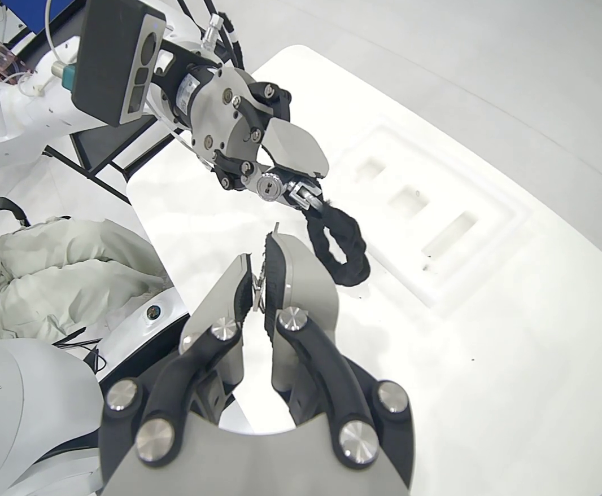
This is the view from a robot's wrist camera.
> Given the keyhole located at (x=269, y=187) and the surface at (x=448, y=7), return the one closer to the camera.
The keyhole located at (x=269, y=187)
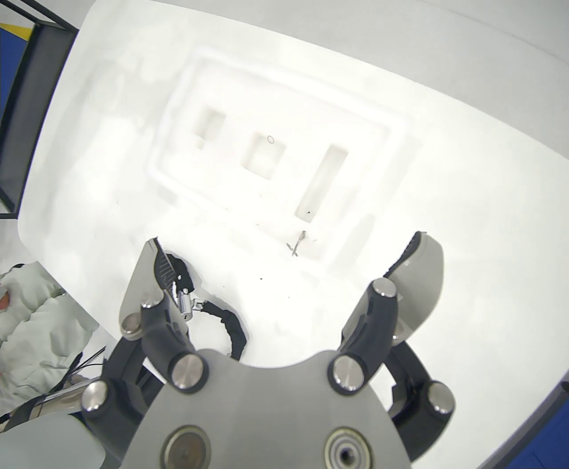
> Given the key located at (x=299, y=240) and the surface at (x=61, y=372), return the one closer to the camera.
The key located at (x=299, y=240)
